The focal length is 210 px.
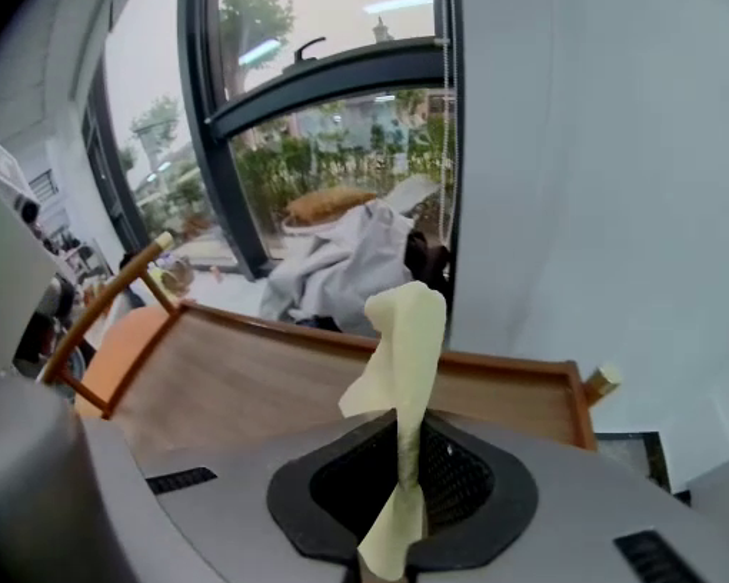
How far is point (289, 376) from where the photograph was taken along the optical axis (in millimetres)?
232

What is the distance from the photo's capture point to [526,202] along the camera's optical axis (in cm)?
21.7

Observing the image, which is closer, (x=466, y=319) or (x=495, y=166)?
(x=495, y=166)

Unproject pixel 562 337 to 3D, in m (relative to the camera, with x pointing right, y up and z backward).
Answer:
(0.373, -0.086, -0.300)

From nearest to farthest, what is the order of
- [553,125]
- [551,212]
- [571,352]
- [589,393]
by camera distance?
[589,393], [553,125], [551,212], [571,352]

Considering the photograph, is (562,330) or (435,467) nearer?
(435,467)

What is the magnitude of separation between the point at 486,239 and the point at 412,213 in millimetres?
496

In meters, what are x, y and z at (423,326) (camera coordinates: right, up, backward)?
(0.027, -0.016, -0.096)

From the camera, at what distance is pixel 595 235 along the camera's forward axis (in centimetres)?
19.2

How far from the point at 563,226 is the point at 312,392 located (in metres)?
0.373

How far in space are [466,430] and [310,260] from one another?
1.898ft

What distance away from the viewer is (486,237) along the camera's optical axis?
0.865 ft

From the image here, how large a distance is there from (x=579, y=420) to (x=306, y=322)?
0.561 metres

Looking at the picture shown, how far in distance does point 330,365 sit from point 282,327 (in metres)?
0.088

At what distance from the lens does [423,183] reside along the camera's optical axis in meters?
0.736

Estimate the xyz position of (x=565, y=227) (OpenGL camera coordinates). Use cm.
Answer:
(26.3, 9.2, -20.9)

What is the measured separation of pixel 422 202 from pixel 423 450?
2.510ft

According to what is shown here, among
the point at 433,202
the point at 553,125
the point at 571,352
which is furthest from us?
the point at 433,202

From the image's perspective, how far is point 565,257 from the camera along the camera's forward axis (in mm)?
229

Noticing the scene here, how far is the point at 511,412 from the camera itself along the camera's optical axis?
0.471 feet

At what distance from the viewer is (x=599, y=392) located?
10.4cm

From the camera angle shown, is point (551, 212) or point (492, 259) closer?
point (551, 212)

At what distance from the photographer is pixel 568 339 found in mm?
297
